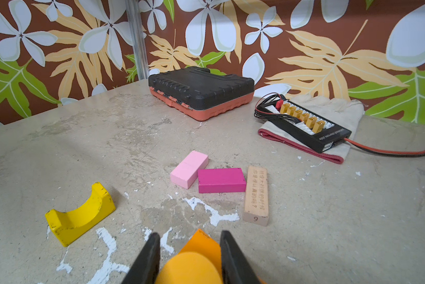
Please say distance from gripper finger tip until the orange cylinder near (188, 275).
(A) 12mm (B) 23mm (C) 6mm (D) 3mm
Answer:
B
